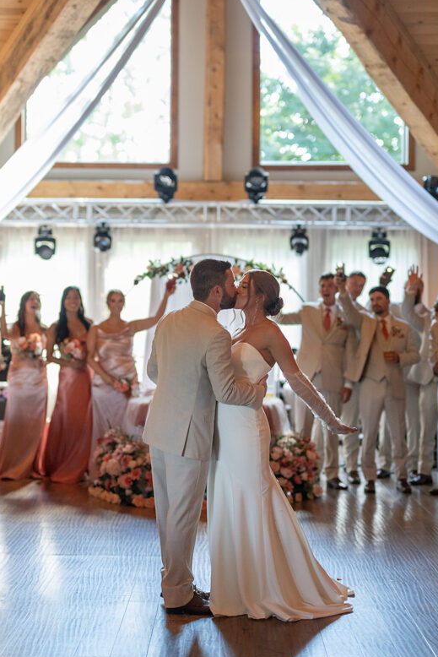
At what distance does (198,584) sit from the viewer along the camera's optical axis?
15.8 feet

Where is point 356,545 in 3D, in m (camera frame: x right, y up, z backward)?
(0.83, -1.31, -5.65)

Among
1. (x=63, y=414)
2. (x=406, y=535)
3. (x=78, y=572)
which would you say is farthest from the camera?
(x=63, y=414)

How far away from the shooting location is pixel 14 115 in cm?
948

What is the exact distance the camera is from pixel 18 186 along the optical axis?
7.99 m

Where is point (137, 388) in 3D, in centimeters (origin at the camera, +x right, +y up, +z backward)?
(-70, -52, -809)

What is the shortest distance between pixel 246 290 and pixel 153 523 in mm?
2438

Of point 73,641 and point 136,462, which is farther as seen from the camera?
point 136,462

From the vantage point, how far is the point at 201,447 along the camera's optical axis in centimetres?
418

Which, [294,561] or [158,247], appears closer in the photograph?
[294,561]

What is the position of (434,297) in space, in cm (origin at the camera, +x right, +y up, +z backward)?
(311, 45, -1347)

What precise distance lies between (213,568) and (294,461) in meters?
2.87

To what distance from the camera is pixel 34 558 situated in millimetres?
5267

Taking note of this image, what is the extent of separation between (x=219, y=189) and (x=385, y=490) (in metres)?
6.40

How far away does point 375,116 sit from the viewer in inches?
524

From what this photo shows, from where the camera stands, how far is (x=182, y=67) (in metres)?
13.2

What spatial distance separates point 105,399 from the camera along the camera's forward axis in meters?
8.11

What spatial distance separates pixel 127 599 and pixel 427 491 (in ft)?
12.2

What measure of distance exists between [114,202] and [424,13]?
203 inches

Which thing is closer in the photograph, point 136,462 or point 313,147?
point 136,462

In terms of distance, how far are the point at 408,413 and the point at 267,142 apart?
5.92m

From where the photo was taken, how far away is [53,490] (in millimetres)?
7605

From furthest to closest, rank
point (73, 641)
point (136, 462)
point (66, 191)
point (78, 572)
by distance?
point (66, 191) → point (136, 462) → point (78, 572) → point (73, 641)
